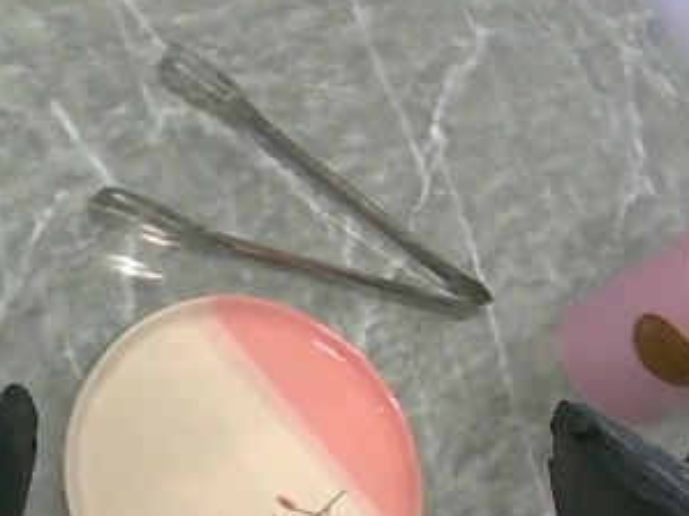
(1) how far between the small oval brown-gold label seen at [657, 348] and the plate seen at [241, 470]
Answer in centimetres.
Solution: The estimated distance from the plate seen at [241, 470] to the small oval brown-gold label seen at [657, 348] is 28.0 centimetres.
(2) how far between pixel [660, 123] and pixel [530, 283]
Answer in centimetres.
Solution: The estimated distance from pixel [530, 283] to pixel [660, 123] is 27.3 centimetres.
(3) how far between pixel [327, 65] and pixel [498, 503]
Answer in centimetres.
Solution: The estimated distance from pixel [498, 503] to pixel [327, 65] is 34.1 centimetres.
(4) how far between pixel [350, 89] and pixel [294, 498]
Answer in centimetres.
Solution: The estimated distance from pixel [294, 498] to pixel [350, 89] is 32.2 centimetres.
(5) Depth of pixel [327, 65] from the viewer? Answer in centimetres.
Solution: From where the picture was taken, pixel [327, 65] is about 69.0 centimetres away.
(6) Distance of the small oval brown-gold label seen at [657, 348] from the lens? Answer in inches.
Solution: In this image, the depth of the small oval brown-gold label seen at [657, 348] is roughly 23.0 inches.
